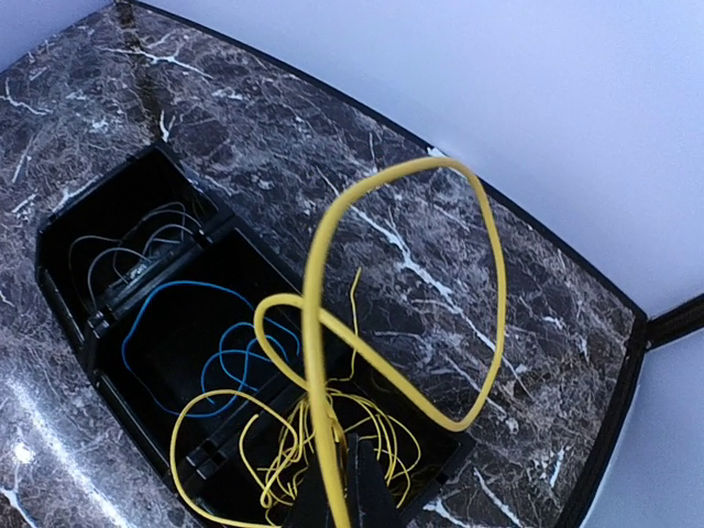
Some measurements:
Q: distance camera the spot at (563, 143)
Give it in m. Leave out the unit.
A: 0.344
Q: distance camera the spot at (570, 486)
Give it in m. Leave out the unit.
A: 0.281
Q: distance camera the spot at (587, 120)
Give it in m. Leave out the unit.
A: 0.308
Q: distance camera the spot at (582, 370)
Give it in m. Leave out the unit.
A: 0.338
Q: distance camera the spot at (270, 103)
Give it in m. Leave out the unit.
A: 0.448
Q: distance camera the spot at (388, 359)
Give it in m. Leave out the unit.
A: 0.322
